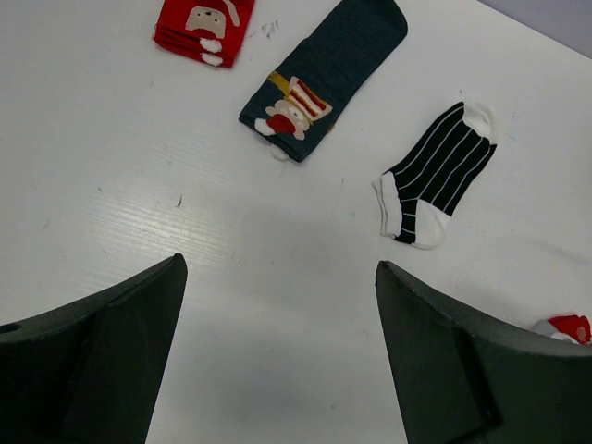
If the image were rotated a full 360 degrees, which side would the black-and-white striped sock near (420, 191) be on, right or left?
right

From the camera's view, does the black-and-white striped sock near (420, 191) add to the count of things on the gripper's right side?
yes

